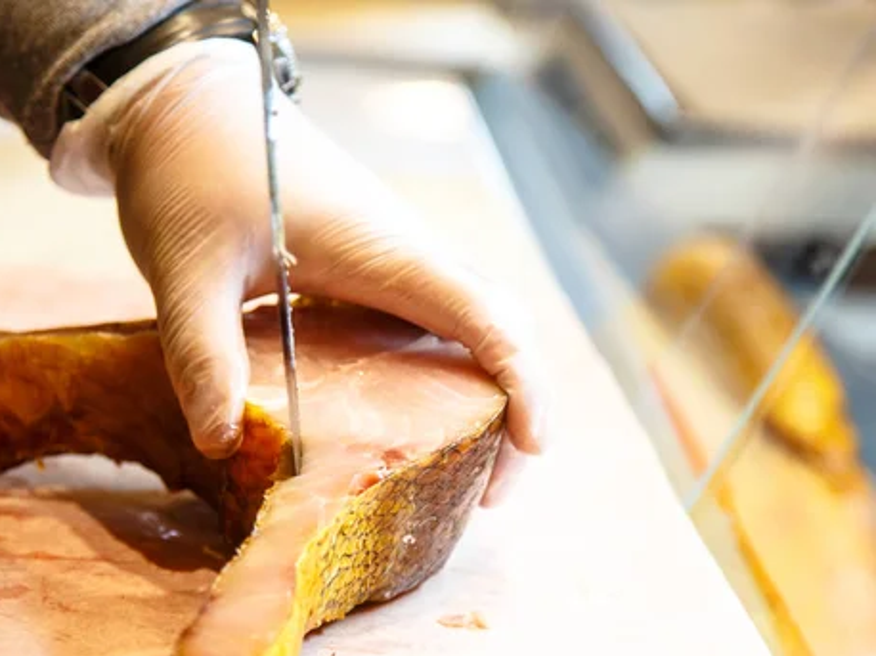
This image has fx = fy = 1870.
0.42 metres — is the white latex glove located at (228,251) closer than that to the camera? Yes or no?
No
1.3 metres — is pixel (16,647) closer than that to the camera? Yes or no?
Yes
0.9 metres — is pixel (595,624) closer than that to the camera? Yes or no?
Yes
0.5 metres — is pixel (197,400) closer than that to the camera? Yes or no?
No
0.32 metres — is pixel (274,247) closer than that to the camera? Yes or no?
No
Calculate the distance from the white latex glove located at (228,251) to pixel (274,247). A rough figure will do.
2 centimetres
